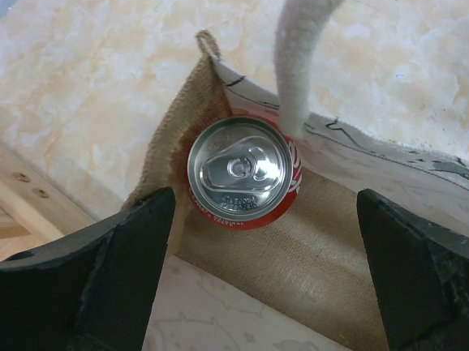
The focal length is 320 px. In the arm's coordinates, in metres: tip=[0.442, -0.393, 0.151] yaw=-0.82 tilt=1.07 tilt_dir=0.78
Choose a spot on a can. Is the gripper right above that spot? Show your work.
Can: pixel (244, 164)
Where the gripper would land: (266, 198)
Gap right in the picture ≈ -0.010 m
Gap up in the picture ≈ 0.015 m
Picture right, in the arm's axes = (cos(yaw), sin(yaw)) = (cos(-0.82), sin(-0.82)) = (0.682, -0.731)
Picture up, in the arm's axes = (-sin(yaw), cos(yaw)) = (0.731, 0.682)
Move = gap right · picture right + gap up · picture up = -0.010 · (0.682, -0.731) + 0.015 · (0.731, 0.682) = (0.004, 0.018) m
New position = tip + move = (0.442, -0.393) + (0.004, 0.018) = (0.446, -0.375) m
Length of the move = √(0.004² + 0.018²) = 0.018 m
Lined up (within 0.02 m)? 0.018 < 0.02, so yes
